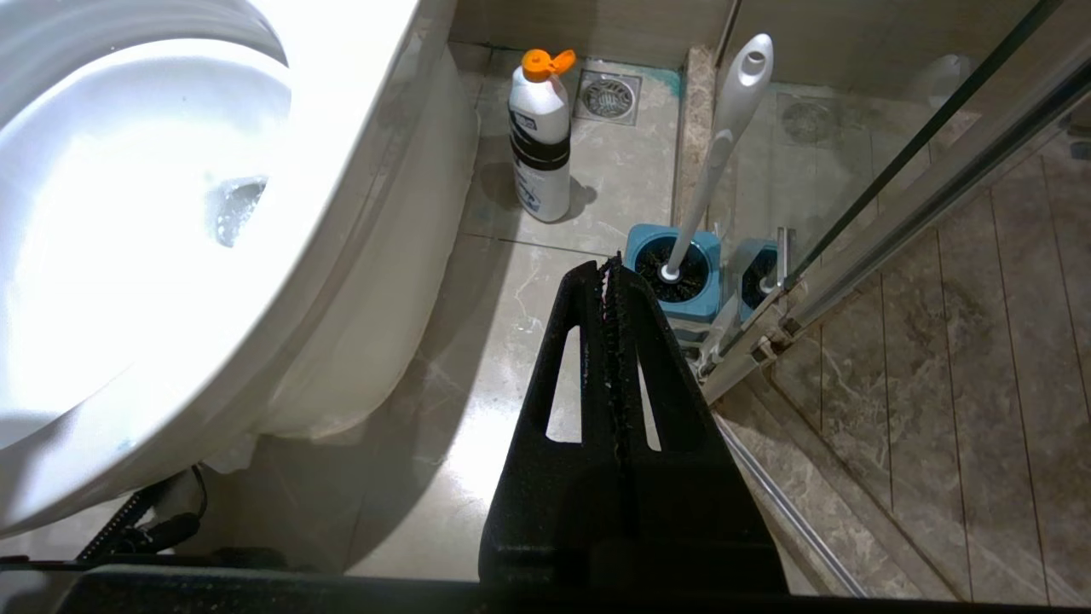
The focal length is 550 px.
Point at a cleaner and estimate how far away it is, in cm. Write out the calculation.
Location: (539, 145)
Endpoints: (509, 134), (570, 136)
Apparent size = √((570 − 509)² + (136 − 134)²) = 61 px
Real size ≈ 6.9 cm
Distance = focal length × real size ÷ apparent size = 550 × 6.9 ÷ 61 = 62.2 cm
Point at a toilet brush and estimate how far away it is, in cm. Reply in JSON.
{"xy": [724, 136], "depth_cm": 37.2}
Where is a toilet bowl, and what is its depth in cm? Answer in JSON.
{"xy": [129, 239], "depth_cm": 49.0}
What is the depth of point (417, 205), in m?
0.621
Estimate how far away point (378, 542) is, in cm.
60.8
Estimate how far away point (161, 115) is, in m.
0.494
